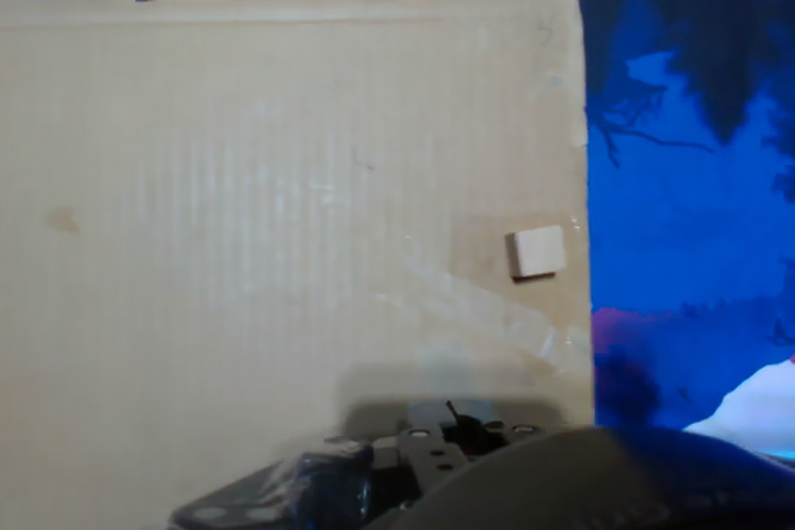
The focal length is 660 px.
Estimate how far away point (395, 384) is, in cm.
30.3
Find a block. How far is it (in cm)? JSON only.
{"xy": [535, 245], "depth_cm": 28.4}
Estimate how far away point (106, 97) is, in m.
0.307
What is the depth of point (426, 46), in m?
0.311
